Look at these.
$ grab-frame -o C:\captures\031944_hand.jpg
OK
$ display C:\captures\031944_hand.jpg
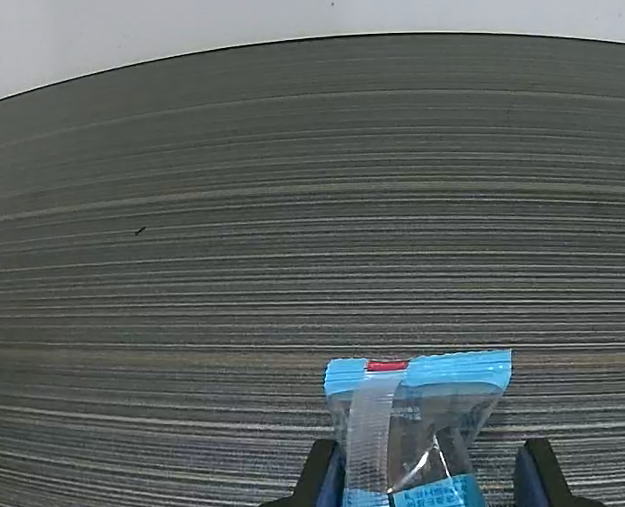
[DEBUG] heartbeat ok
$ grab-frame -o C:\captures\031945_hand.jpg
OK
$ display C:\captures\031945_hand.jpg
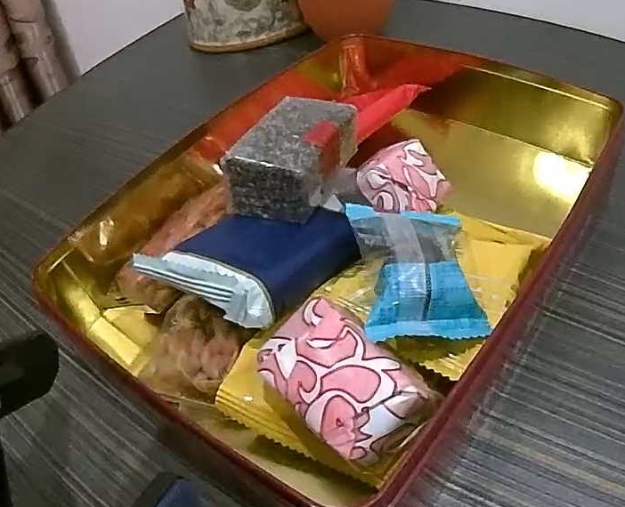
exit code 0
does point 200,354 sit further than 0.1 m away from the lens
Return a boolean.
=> true
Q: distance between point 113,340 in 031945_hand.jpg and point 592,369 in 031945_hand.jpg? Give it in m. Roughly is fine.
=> 0.20 m
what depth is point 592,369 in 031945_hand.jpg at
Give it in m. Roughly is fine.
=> 0.19 m
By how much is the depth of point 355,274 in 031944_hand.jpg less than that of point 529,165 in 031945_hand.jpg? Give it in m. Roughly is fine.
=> 0.11 m
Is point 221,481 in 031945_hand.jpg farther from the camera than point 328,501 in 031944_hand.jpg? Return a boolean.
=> true
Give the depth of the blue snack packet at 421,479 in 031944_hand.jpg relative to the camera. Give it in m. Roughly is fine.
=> 0.09 m
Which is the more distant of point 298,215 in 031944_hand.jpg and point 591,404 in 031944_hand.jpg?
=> point 298,215 in 031944_hand.jpg
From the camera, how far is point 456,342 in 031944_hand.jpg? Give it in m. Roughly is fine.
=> 0.15 m
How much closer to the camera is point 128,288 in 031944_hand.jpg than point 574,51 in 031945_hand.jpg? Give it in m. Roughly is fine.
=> 0.20 m
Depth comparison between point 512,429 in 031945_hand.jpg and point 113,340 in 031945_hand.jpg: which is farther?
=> point 113,340 in 031945_hand.jpg
